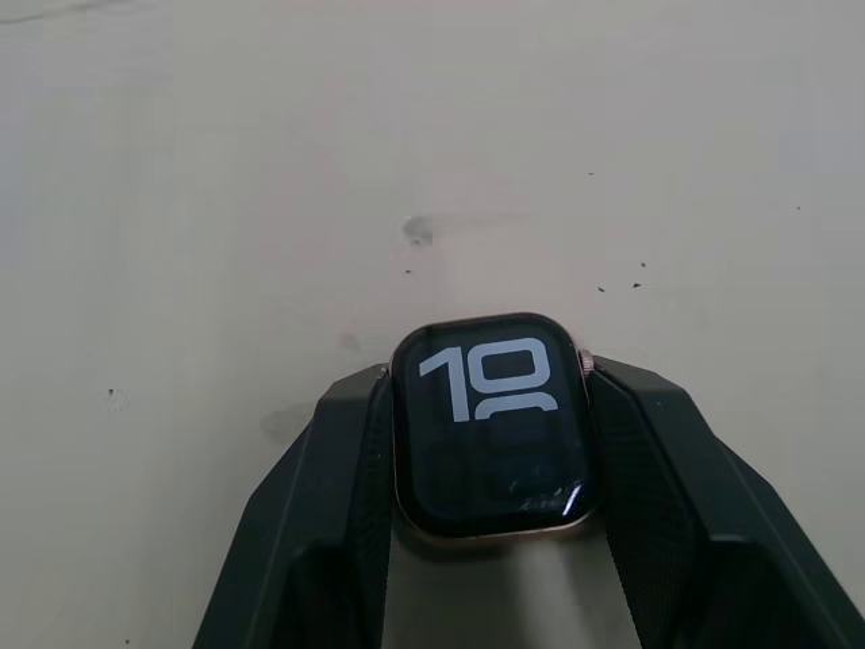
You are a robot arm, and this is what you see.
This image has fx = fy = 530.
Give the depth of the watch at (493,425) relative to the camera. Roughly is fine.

9 centimetres

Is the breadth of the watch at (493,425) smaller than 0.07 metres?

yes

